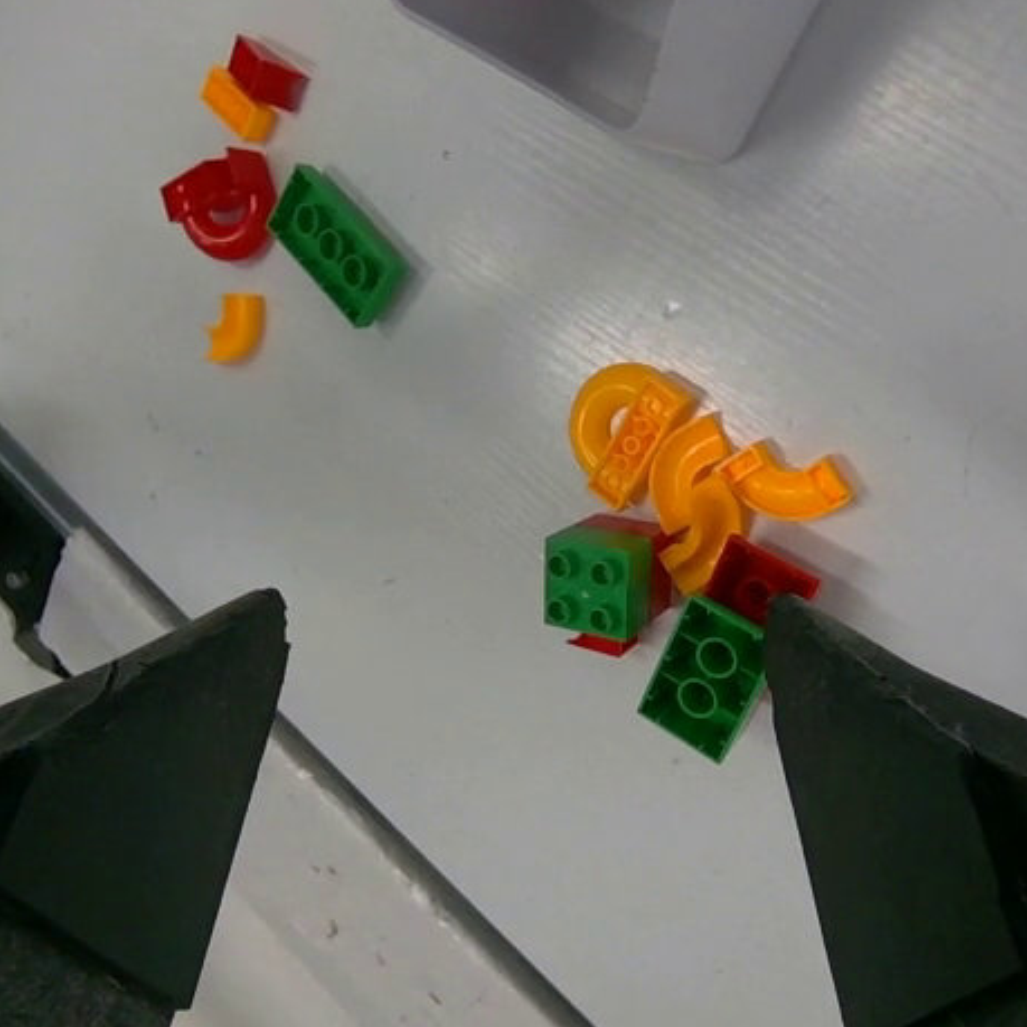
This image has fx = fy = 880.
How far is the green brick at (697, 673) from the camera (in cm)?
27.3
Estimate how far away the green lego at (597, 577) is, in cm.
29.0
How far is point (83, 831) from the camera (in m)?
0.09
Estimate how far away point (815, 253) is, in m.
0.27
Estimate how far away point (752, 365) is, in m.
0.29
